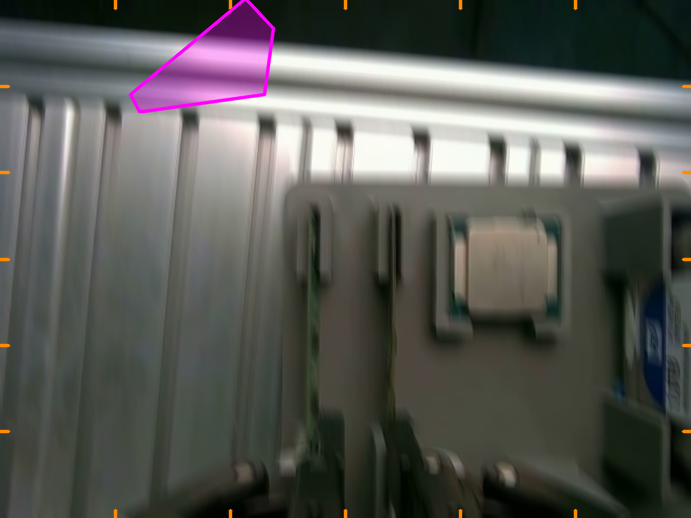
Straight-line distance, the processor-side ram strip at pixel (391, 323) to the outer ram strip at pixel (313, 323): 3.6 centimetres.
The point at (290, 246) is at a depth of 21.2 centimetres.
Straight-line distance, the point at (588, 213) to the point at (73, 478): 29.1 centimetres.
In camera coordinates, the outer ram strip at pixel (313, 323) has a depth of 19.8 centimetres.
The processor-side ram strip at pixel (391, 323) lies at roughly 19.7 centimetres from the camera.
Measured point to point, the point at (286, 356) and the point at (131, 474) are 9.8 centimetres apart.
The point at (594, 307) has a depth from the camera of 21.3 centimetres.
